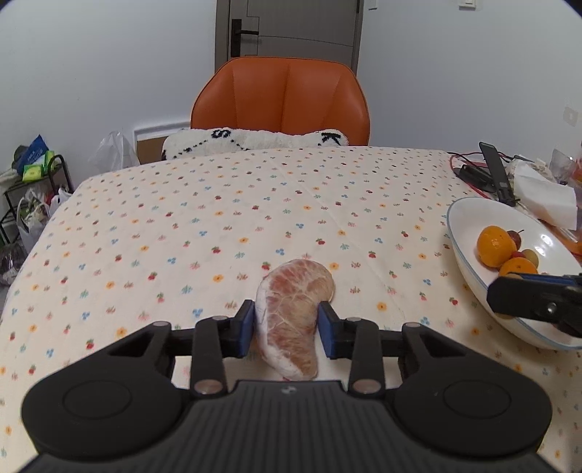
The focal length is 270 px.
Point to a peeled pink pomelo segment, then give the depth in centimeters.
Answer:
(291, 309), 14.5 centimeters

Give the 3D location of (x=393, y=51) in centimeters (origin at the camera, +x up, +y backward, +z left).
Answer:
(102.1, -109.6, -56.1)

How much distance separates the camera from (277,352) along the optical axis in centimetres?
12.7

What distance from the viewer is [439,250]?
0.761 feet

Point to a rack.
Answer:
(32, 182)

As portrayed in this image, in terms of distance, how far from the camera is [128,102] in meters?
1.17

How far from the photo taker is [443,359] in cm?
6.5

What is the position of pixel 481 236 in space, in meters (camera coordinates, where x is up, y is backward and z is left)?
(0.007, -0.205, -0.178)

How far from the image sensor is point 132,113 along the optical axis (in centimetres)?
122.1

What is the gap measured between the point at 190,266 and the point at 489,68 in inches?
45.80

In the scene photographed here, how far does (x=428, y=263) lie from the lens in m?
0.22

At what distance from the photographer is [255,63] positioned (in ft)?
2.12

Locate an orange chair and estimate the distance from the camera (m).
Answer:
(279,98), 0.680 m

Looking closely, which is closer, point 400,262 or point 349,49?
point 400,262

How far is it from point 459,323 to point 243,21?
5.273ft

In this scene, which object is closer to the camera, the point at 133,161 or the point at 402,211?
the point at 402,211

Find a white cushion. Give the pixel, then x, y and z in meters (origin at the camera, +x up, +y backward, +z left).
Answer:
(255, 140), at (0.251, -0.624, 0.081)

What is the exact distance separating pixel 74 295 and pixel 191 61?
1484 mm

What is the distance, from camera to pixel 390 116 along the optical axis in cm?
128.6

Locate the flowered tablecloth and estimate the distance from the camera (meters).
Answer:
(218, 225), 0.243 meters

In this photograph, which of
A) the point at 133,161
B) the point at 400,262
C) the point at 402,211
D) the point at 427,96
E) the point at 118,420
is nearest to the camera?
the point at 118,420

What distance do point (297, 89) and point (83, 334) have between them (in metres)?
0.73
